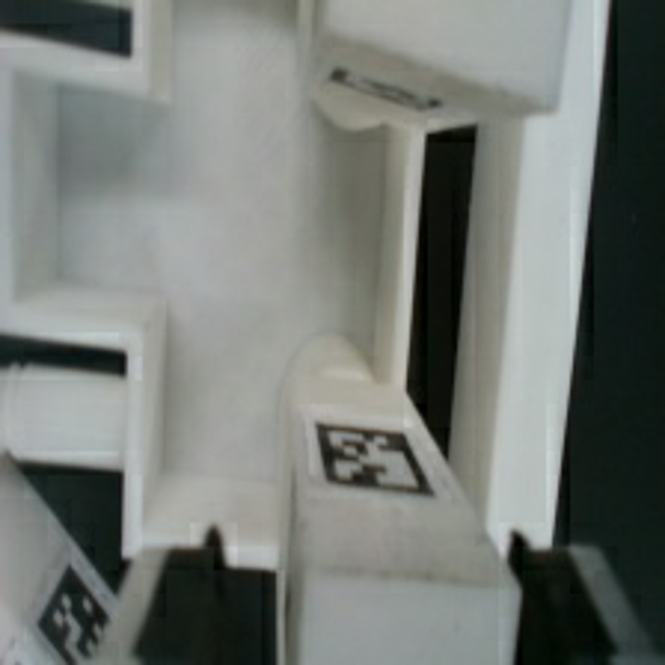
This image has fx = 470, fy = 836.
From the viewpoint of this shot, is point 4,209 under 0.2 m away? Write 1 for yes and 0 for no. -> 1
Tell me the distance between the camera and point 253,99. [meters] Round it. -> 0.14
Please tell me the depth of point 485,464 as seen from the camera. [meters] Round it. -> 0.13
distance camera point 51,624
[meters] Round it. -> 0.13
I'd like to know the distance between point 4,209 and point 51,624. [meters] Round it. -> 0.06
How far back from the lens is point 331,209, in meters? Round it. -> 0.14
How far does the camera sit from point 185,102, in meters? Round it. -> 0.13
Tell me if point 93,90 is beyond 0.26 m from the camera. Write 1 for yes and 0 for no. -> 0
